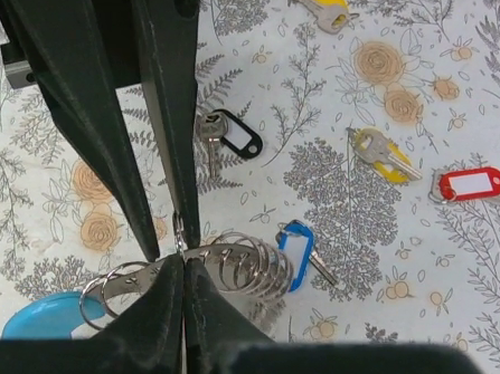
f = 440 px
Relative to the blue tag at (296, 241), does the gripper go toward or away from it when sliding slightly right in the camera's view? toward
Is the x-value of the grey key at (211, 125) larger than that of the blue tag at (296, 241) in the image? no
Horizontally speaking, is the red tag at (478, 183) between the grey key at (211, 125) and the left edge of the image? no
